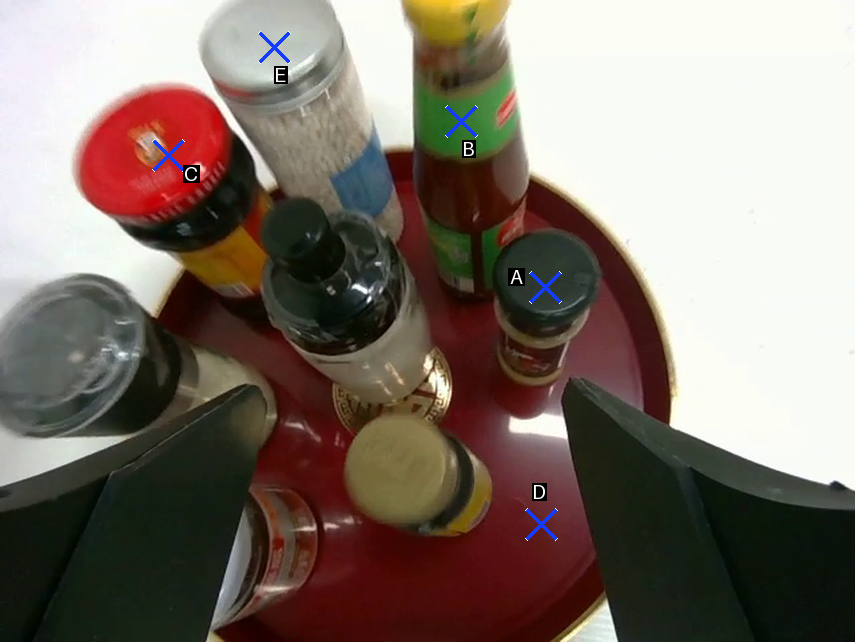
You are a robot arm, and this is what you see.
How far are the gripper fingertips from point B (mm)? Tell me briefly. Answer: About 98 mm from point B.
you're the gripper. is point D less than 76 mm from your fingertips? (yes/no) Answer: No
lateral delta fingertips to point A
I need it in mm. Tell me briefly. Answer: It comes to 49 mm to the right.
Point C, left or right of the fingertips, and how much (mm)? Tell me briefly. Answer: It comes to 98 mm to the left.
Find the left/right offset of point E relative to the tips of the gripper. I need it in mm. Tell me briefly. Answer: It's 54 mm to the left.
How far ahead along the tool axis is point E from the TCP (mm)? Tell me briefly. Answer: That'd be 130 mm.
